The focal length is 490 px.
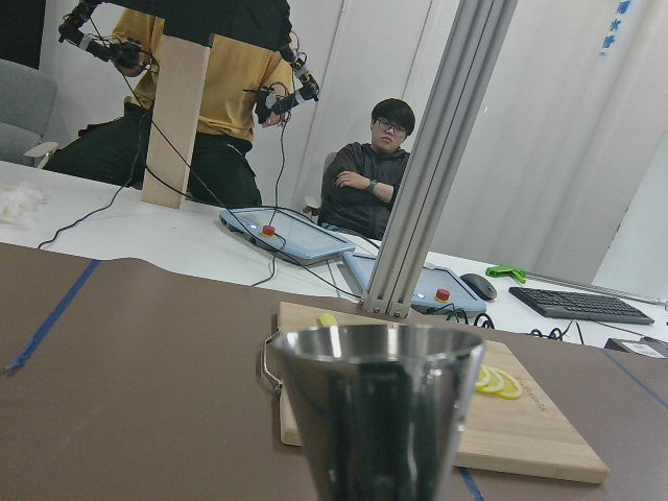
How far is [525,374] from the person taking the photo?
0.620 metres

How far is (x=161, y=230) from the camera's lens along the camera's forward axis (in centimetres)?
106.6

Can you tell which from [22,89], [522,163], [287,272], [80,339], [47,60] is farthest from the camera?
[522,163]

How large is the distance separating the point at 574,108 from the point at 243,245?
229.5 cm

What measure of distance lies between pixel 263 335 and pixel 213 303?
86 millimetres

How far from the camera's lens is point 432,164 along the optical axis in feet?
2.064

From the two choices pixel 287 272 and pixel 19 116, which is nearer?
pixel 287 272

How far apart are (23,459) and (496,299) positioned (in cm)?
109.3

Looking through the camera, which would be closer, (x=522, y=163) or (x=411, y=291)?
(x=411, y=291)

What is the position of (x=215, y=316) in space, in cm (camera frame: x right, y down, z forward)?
(-14.2, 7.6, 57.8)

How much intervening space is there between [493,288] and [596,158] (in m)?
1.647

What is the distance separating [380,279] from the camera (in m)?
0.678

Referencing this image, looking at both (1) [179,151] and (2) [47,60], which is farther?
(2) [47,60]

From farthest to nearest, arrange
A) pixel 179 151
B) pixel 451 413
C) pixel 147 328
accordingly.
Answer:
pixel 179 151 → pixel 147 328 → pixel 451 413

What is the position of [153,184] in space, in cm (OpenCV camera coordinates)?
(-44.5, -17.0, 119.5)

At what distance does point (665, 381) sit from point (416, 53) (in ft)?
6.820

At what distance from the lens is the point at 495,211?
9.360 feet

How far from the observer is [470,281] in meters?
1.226

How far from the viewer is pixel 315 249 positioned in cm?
111.5

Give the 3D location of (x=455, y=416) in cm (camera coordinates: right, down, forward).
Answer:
(5.0, 6.7, 19.9)

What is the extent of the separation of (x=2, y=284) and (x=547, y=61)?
2.762 m

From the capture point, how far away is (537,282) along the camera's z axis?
145.3 cm

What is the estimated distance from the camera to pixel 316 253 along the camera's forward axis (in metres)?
1.102
